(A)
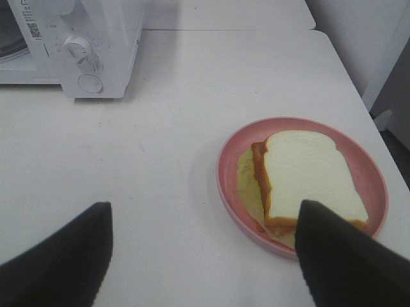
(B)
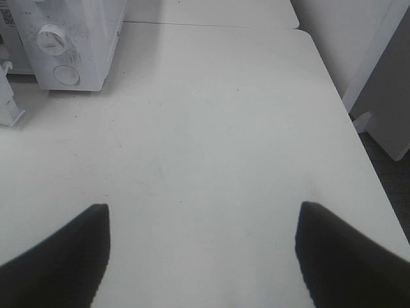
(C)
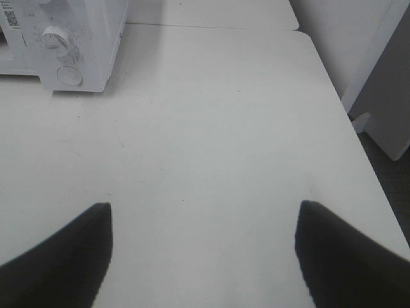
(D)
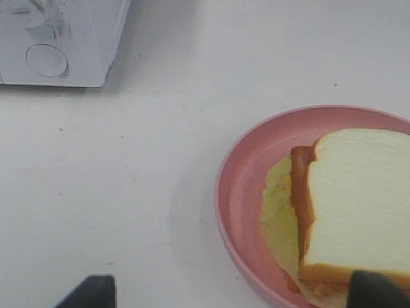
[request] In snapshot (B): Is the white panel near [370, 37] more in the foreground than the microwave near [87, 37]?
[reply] nope
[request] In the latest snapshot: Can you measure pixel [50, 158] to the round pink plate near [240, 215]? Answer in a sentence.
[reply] The estimated distance from the round pink plate near [240, 215] to pixel [50, 158] is 17.6 centimeters.
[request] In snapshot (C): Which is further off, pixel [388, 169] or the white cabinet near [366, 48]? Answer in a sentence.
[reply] Seen from the camera, of pixel [388, 169] and the white cabinet near [366, 48] the further one is pixel [388, 169].
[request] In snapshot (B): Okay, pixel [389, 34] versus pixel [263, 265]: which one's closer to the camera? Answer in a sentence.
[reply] Looking at pixel [389, 34] and pixel [263, 265], the camera sits closer to pixel [263, 265].
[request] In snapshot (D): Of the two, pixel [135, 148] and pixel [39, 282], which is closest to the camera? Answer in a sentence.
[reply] Comparing pixel [135, 148] and pixel [39, 282], the smaller distance from the camera belongs to pixel [39, 282].
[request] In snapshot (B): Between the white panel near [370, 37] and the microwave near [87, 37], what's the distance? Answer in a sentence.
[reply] The distance of the white panel near [370, 37] from the microwave near [87, 37] is about 43.1 centimeters.
